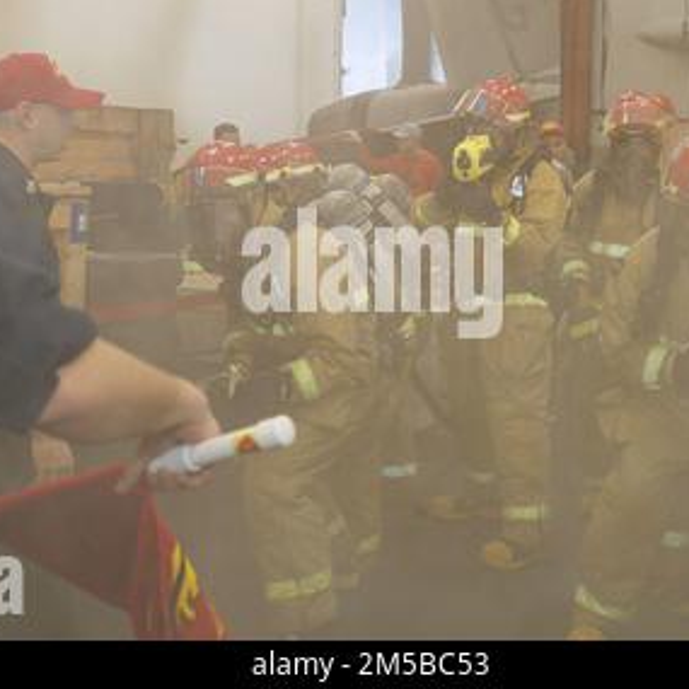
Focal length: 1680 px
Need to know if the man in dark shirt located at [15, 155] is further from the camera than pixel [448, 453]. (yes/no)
no
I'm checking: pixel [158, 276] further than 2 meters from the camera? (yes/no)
yes
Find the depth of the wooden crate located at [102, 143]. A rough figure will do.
about 4.3 meters
